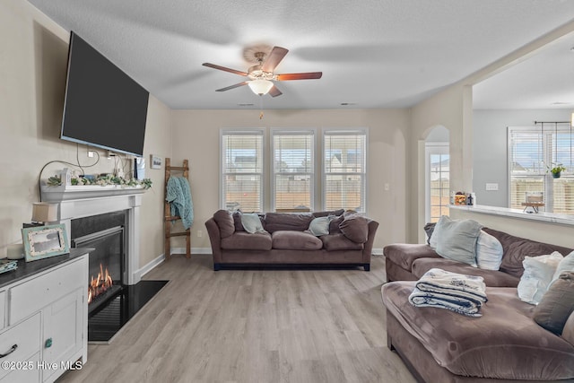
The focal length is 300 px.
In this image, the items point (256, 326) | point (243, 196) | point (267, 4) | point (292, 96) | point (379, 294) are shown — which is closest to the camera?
point (267, 4)

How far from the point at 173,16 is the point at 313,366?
117 inches

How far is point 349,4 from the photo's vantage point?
7.73 ft

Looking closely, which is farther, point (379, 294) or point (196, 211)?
point (196, 211)

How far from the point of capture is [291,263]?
460 centimetres

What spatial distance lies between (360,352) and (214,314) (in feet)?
4.86

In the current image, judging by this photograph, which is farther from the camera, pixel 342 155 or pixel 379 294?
pixel 342 155

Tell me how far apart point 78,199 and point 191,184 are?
294 cm

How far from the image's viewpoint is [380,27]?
269 centimetres

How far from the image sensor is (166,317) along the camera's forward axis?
9.73 feet

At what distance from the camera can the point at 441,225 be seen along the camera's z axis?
3549 millimetres

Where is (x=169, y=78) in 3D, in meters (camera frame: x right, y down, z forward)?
(-1.55, -1.50, 3.97)

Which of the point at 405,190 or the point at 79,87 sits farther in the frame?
the point at 405,190

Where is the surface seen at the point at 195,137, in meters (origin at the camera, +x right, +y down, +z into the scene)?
(-1.73, -1.02, 5.66)

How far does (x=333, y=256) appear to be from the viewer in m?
4.61

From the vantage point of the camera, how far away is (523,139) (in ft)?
18.2

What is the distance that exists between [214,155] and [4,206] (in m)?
3.71

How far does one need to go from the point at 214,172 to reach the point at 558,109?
6536 mm

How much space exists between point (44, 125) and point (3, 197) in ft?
2.35

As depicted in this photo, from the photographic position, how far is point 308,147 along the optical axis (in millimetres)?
5680

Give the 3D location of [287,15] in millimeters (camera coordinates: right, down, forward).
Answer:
(4, -1467, 2502)

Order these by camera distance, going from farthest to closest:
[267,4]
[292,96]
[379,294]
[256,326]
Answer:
[292,96], [379,294], [256,326], [267,4]

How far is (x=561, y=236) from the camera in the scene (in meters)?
2.64
